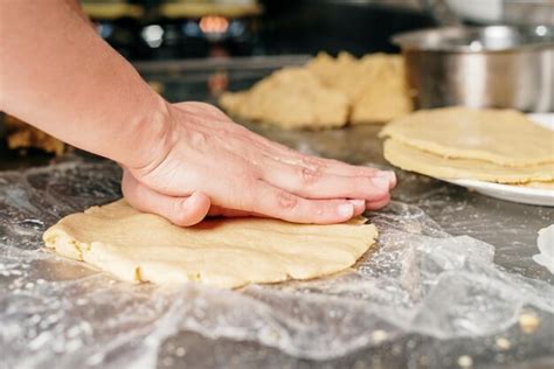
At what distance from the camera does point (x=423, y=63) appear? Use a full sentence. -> Point (x=423, y=63) lies at roughly 1089 millimeters from the camera.
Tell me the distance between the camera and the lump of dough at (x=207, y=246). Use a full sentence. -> The depth of the lump of dough at (x=207, y=246) is 758 millimeters.
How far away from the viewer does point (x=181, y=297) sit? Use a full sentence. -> Looking through the camera, point (x=181, y=297) is about 694 millimeters away.
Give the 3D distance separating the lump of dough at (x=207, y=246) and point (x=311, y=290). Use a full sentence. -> Taking depth into account, the lump of dough at (x=207, y=246) and point (x=311, y=290) are 85 millimeters apart.
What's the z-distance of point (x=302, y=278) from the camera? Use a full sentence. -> The image puts point (x=302, y=278) at a depth of 719 millimeters.
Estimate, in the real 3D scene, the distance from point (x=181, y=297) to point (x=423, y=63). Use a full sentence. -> The distance from point (x=181, y=297) to point (x=423, y=63) is 471 millimeters.
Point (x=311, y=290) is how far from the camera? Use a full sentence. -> Point (x=311, y=290) is at a depth of 708 millimeters.
